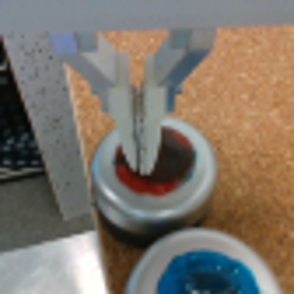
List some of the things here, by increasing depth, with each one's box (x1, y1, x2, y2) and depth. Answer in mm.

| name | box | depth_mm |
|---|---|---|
| silver metal container | [126, 228, 284, 294] | 157 |
| silver metal container | [91, 119, 217, 242] | 178 |

